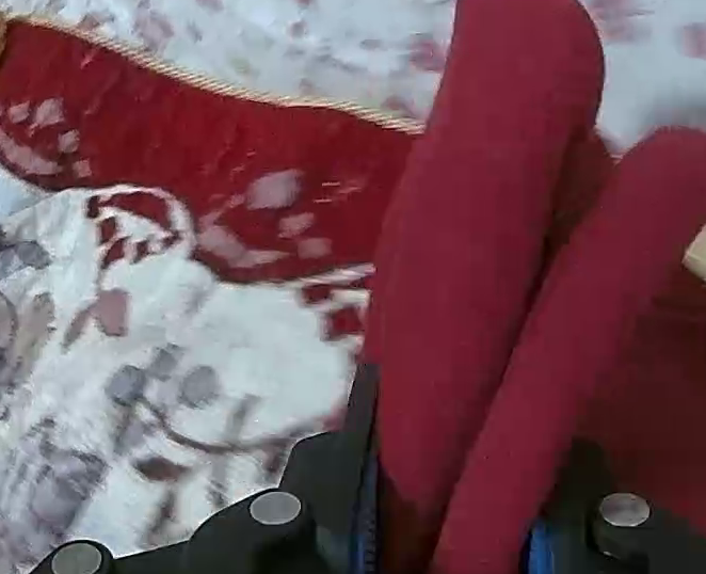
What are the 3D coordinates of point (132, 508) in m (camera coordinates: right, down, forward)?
(-0.115, 0.115, 0.312)

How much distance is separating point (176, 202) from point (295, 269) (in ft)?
0.490

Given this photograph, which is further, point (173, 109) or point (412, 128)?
point (173, 109)

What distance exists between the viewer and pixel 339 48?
0.388 metres

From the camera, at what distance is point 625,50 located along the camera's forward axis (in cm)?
27.1

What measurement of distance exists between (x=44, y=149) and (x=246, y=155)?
184mm

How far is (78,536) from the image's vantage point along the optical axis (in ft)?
1.040

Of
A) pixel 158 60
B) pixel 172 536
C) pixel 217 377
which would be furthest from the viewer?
pixel 158 60

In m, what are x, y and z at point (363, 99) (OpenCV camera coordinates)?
(0.005, -0.120, 0.409)

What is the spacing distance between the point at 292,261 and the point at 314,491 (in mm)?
280

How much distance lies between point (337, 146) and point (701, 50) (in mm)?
228

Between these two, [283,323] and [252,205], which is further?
[252,205]

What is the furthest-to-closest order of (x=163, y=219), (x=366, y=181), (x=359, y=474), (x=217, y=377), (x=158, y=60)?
(x=158, y=60)
(x=163, y=219)
(x=366, y=181)
(x=217, y=377)
(x=359, y=474)

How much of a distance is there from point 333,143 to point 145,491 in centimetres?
23.6

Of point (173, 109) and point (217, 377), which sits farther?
point (173, 109)

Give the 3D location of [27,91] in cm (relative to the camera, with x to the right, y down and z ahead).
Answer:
(-28.3, -15.6, 49.3)

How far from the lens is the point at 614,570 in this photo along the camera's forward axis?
0.229 feet

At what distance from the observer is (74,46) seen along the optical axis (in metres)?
0.505

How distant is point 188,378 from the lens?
1.122 feet

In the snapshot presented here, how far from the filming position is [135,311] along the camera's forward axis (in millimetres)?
406

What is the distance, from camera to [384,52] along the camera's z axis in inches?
14.47

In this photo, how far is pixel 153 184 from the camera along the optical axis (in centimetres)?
48.1

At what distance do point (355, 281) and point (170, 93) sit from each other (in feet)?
0.884
